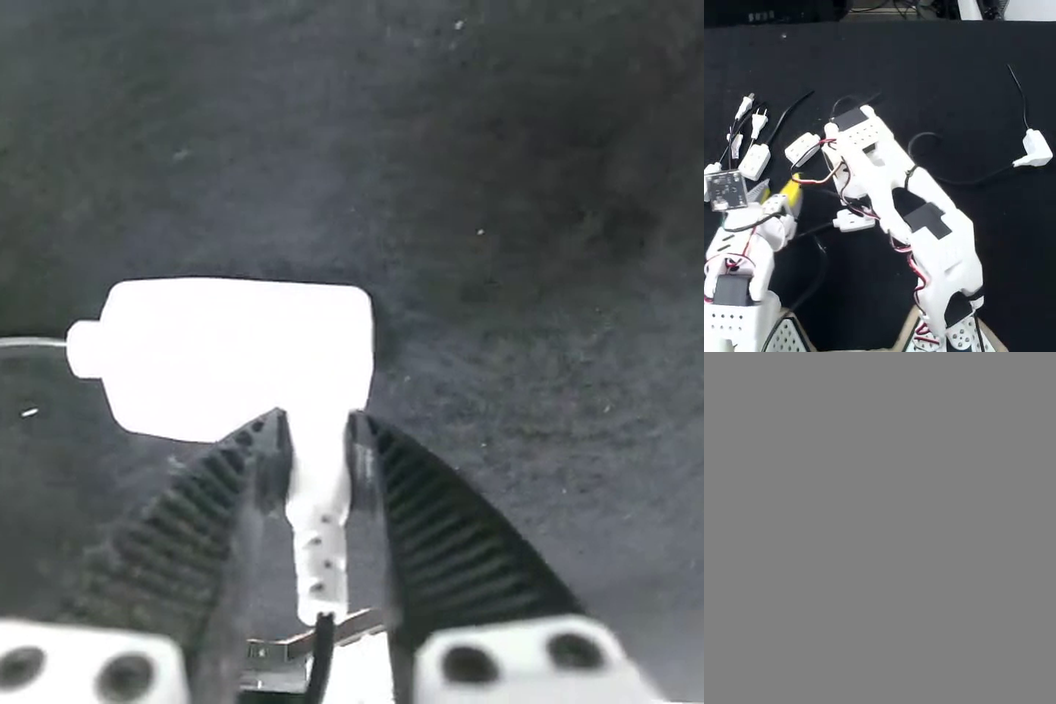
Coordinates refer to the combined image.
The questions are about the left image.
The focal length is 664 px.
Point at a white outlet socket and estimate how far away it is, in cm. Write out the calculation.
Pixel: (234, 354)
Opposite edges: (69, 363), (369, 381)
Size in pixels = √((369 - 69)² + (381 - 363)²) = 301 px
Actual size ≈ 6.2 cm
Distance = focal length × actual size / size in pixels = 664 × 6.2 / 301 = 13.7 cm
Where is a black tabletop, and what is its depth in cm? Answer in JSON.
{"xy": [593, 221], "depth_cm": 12.0}
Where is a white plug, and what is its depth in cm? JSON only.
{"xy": [317, 513], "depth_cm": 12.1}
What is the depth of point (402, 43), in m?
0.096
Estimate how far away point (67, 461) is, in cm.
17.0
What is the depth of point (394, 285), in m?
0.130
